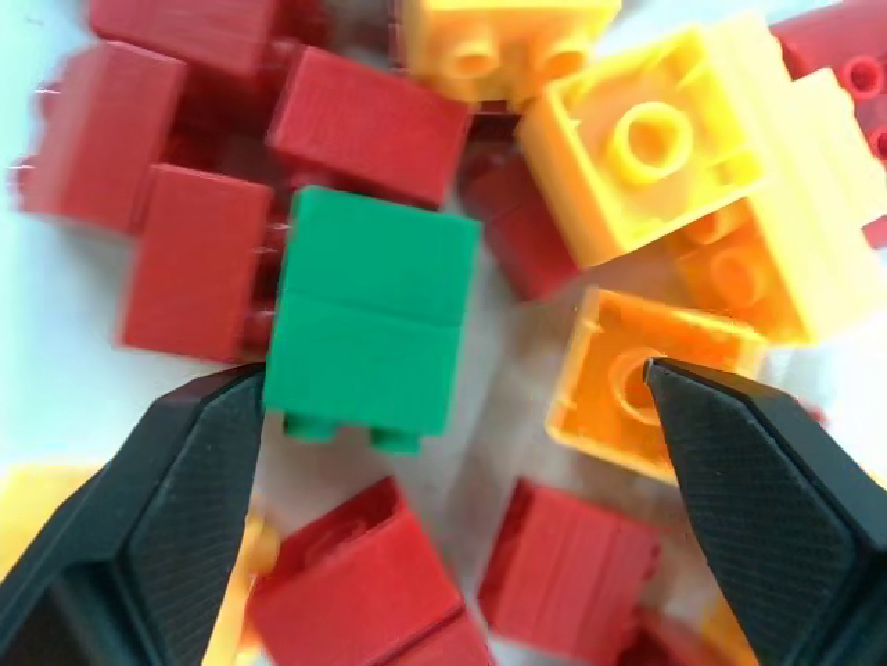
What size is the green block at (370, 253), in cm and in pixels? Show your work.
Actual size: about 3.0 cm
Edge pixels: (294, 238), (471, 275)
Apparent size = sqrt((471 - 294)^2 + (275 - 238)^2) = 181 px
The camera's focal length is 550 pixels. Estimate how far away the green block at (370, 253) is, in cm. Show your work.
Distance = focal length * actual size / apparent size = 550 * 3.0 / 181 = 9.1 cm
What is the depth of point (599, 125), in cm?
9.7
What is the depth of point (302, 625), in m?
0.09
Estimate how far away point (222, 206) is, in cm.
9.2
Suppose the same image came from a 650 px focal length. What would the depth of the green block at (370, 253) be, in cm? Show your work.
Distance = focal length * actual size / apparent size = 650 * 3.0 / 181 = 10.8 cm
